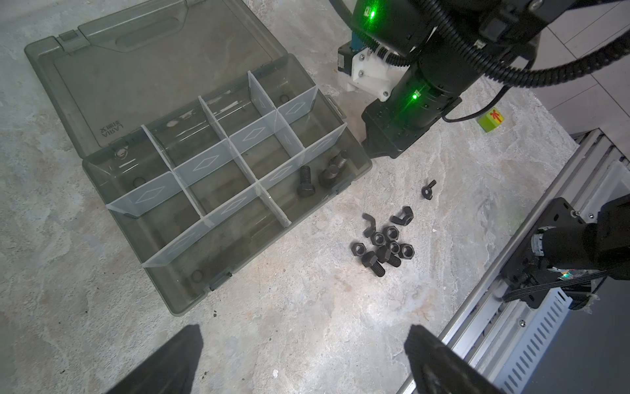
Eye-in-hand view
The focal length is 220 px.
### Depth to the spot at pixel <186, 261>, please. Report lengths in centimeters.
about 28.2 centimeters

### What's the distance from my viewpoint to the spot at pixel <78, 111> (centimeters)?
about 28.9 centimeters

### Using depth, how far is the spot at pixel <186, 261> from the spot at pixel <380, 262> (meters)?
about 0.268 meters

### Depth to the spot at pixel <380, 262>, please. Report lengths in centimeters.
about 32.8 centimeters

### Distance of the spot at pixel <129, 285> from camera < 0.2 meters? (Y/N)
N

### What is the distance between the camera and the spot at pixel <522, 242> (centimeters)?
about 37.3 centimeters

